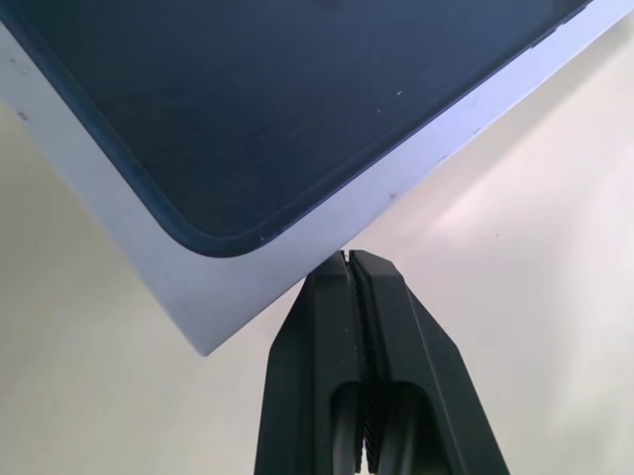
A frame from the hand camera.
1. Camera distance of pixel (161, 304)?
(1) 0.049 meters (2) 0.191 meters (3) 0.121 meters (4) 0.077 meters
(4)
2. Camera distance of pixel (272, 387)?
(1) 0.569 meters (2) 0.271 meters (3) 0.129 meters (4) 0.062 meters
(4)
3. Camera distance of pixel (330, 69)?
(1) 0.693 meters (2) 0.102 meters (3) 0.366 meters (4) 0.193 meters
(2)
4. Camera distance of pixel (73, 91)?
(1) 0.089 meters (2) 0.058 meters (3) 0.137 meters (4) 0.211 meters
(1)
5. Camera distance of pixel (171, 44)?
(1) 0.044 meters (2) 0.095 meters (3) 0.020 meters
(2)
6. Camera distance of pixel (194, 106)?
(1) 0.133 meters (2) 0.064 meters (3) 0.092 meters
(3)
7. What is the depth value of pixel (434, 85)?
(1) 0.107 meters (2) 0.049 meters (3) 0.235 meters
(1)
